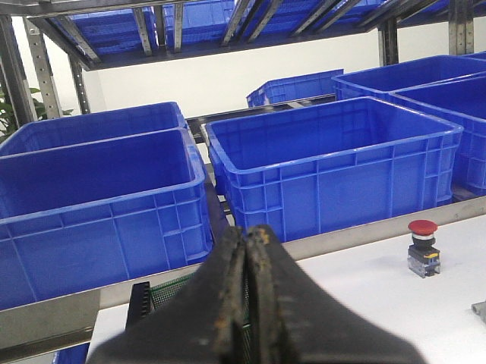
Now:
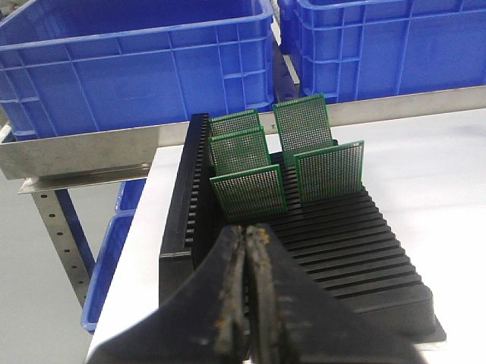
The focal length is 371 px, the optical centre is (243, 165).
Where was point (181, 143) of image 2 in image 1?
[125, 302]
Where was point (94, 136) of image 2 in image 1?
[32, 307]
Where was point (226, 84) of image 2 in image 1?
[166, 241]
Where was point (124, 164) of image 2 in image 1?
[64, 331]
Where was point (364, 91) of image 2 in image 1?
[291, 233]
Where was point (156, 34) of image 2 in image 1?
[97, 206]
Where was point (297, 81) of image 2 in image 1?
[233, 225]
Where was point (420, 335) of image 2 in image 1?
out of view
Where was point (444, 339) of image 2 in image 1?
out of view
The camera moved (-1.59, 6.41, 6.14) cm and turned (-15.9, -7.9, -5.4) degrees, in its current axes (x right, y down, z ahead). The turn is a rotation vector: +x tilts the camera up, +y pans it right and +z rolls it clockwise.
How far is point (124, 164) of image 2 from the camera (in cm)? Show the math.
Same point in image 1: (64, 331)
Lens distortion: small
Corrected for the turn = (64, 331) rotated by (15.9, 7.9, 5.4) degrees = (125, 200)
Parallax in y = 200 - 164 = 36 px
Pixels from centre = 200 - 165 = 35 px
Depth = (focal length × move down - pixels from centre × move ahead) / parallax = (371 × 6.41 - 35 × 6.14) / 36 = (2378.11 - 214.9) / 36 = 2163.21 / 36 = 60.1 cm
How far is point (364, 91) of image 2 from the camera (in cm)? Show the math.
Same point in image 1: (291, 233)
Lens distortion: small
Corrected for the turn = (291, 233) rotated by (15.9, 7.9, 5.4) degrees = (342, 136)
Parallax in y = 136 - 91 = 45 px
Pixels from centre = 136 - 165 = -29 px
Depth = (focal length × move down - pixels from centre × move ahead) / parallax = (371 × 6.41 - (-29) × 6.14) / 45 = (2378.11 - (-178.06)) / 45 = 2556.17 / 45 = 56.8 cm
